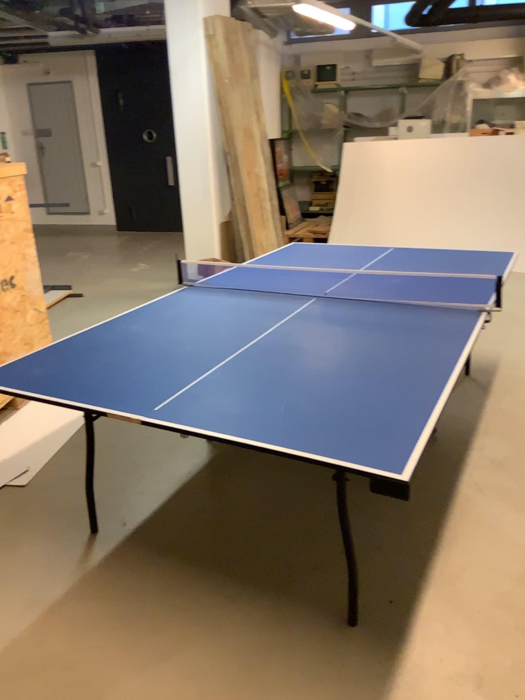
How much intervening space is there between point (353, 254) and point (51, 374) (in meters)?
1.72

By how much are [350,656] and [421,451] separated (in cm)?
114

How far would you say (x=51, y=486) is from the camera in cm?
266

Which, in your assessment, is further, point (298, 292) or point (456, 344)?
point (298, 292)

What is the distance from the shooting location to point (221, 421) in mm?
1605

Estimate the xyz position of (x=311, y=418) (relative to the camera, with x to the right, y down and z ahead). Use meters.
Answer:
(0.14, 0.21, 1.60)

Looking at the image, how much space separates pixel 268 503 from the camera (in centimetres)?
250

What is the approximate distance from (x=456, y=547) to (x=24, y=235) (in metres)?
2.93

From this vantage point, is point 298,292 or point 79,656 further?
point 298,292

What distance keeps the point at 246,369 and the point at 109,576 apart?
0.92 m

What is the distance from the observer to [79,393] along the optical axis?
5.86 feet

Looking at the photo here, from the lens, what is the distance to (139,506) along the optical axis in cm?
250

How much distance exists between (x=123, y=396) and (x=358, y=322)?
104 centimetres

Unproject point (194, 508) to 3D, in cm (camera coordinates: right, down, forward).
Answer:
(-29, 71, 247)

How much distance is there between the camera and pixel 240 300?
2.74 meters

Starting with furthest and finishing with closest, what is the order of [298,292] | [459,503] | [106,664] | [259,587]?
[298,292] > [459,503] > [259,587] > [106,664]

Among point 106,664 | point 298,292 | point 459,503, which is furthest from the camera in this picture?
point 298,292

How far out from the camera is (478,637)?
1.80m

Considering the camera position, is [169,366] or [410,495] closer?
[169,366]

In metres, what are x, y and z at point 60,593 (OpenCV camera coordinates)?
(-0.71, 0.88, 2.03)

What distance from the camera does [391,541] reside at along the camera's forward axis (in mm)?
2219

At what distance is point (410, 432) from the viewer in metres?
1.49

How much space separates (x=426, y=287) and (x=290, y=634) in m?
1.60
